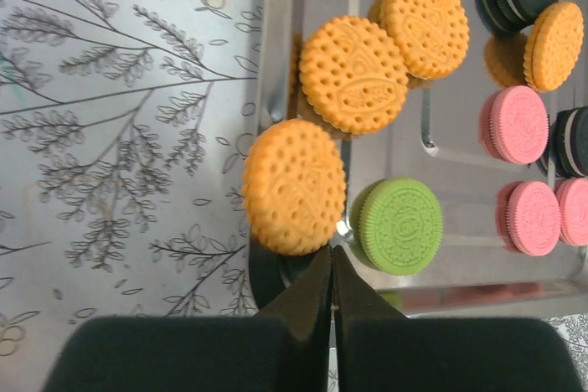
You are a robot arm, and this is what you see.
Given the orange cookie at pixel (293, 188) and the tray at pixel (481, 280), the object more distant from the gripper's fingertips is the tray.
On the horizontal axis of the image, the pink cookie at pixel (533, 205) is positioned relative to the gripper on the right.
Compared with the orange cookie at pixel (293, 188), the pink cookie at pixel (533, 205) is, in distance from the camera, farther.
The tray at pixel (481, 280) is the target; the vertical direction the pink cookie at pixel (533, 205) needs to travel in the image is down.
